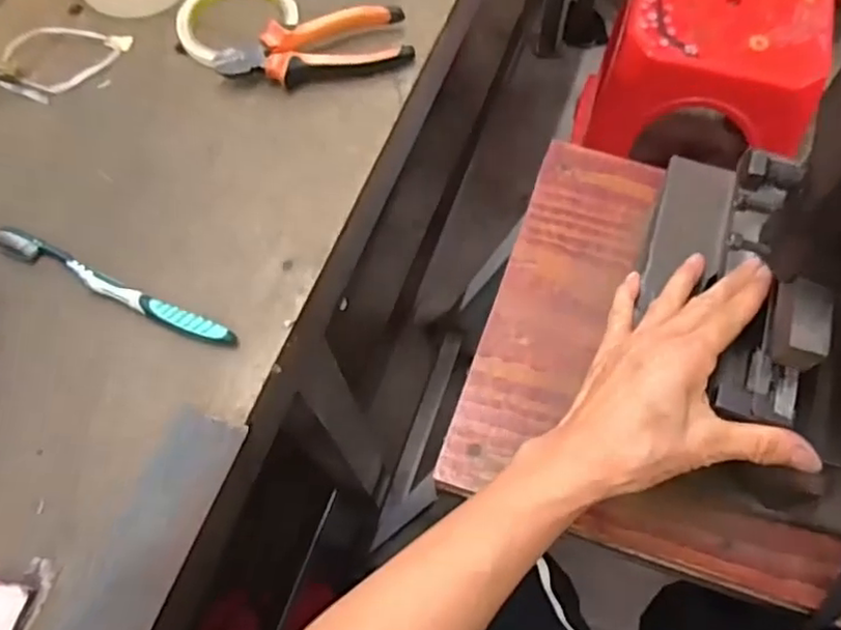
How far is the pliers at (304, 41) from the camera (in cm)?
54.5
